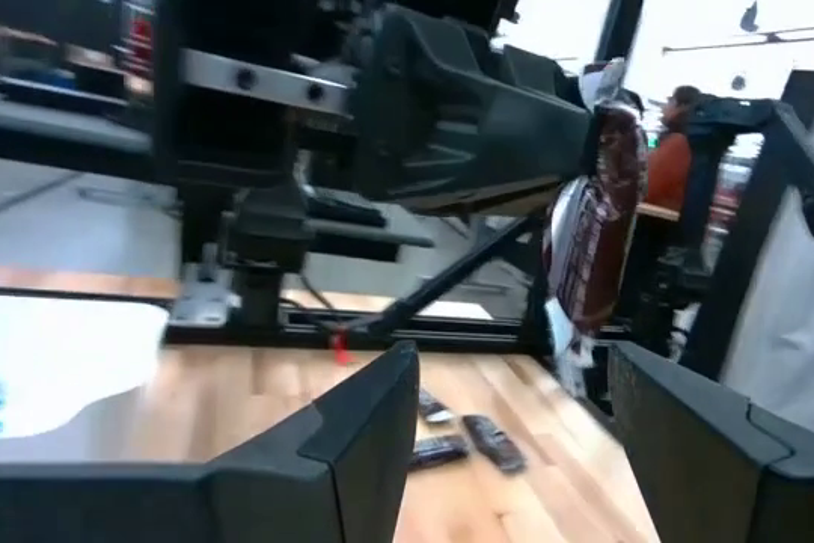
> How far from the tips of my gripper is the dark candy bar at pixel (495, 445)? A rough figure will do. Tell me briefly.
The dark candy bar at pixel (495, 445) sits 36 cm from the gripper's fingertips.
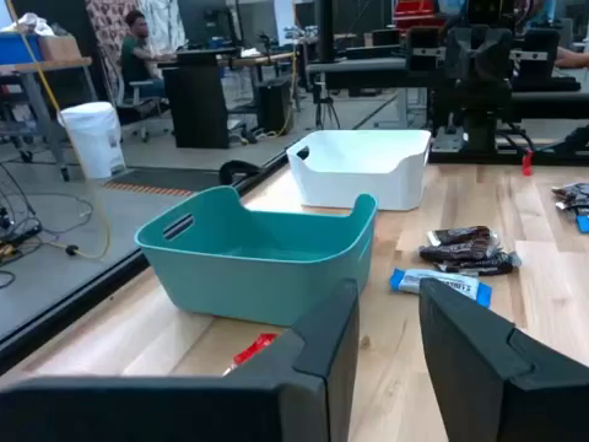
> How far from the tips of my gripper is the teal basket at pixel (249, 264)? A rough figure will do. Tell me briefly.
The teal basket at pixel (249, 264) sits 21 cm from the gripper's fingertips.
